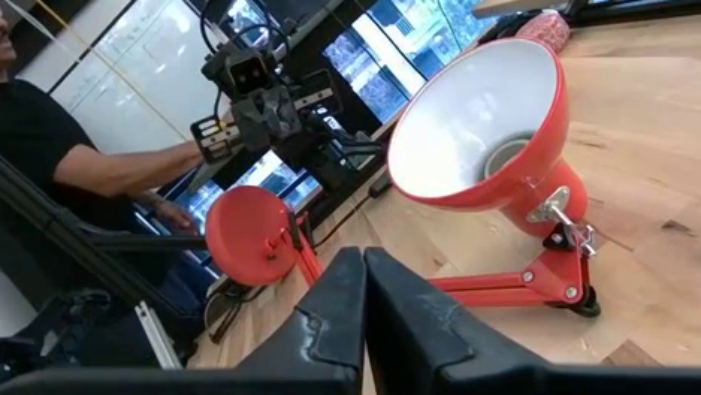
Compute the depth of the spot at pixel (87,6) in camera coordinates.
Roughly 254.2 centimetres

How far is the spot at pixel (453,156) from me, looking through this camera?
Roughly 35.1 centimetres

Which is closer: the spot at pixel (691,228), the spot at pixel (160,47)?
The spot at pixel (691,228)

How far from the camera would you say the spot at pixel (462,246) is?
Roughly 44.5 centimetres

does the spot at pixel (338,271) exceed 20 centimetres in distance from the camera
Nope

Tell me the distance from the viewpoint to the spot at pixel (603,226).
Roughly 34.4 centimetres

